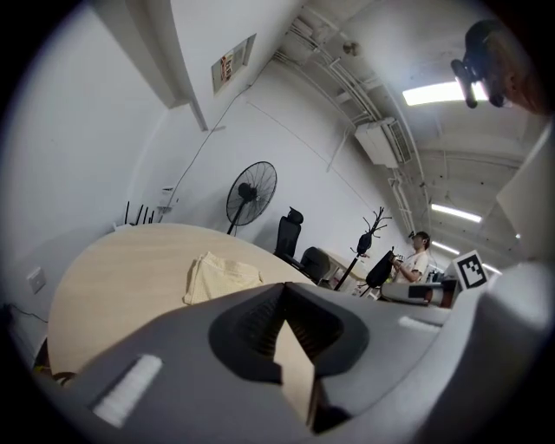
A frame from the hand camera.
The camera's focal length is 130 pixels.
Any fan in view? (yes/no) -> yes
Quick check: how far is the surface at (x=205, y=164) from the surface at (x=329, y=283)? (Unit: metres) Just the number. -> 3.45
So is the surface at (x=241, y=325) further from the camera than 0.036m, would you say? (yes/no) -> yes
